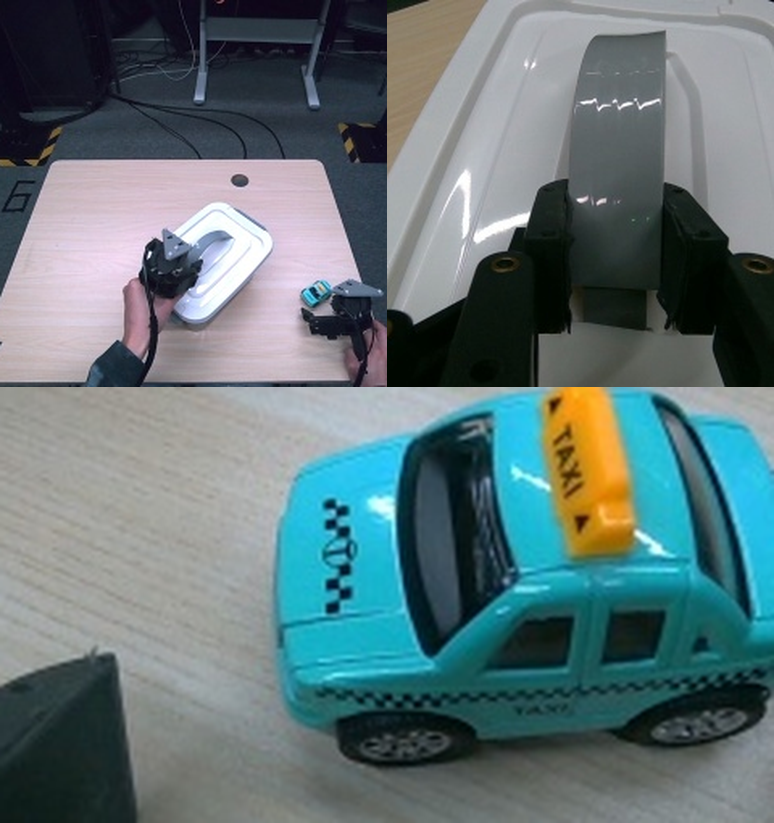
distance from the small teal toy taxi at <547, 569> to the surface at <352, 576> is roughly 2.3 cm
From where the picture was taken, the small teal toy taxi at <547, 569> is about 7.6 cm away.
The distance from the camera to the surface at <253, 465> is 12.6 cm.
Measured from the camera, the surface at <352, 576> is 8.8 cm away.
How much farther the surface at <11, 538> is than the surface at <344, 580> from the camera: 3.3 cm.
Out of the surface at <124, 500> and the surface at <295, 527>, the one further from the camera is the surface at <124, 500>.
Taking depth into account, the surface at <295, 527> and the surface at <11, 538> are 5.4 cm apart.
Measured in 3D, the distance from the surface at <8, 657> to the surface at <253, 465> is 4.7 cm.
